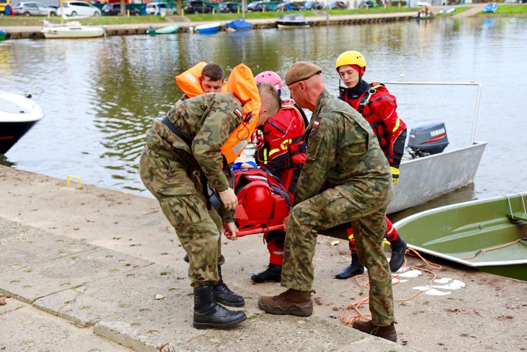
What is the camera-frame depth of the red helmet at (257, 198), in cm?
502.0
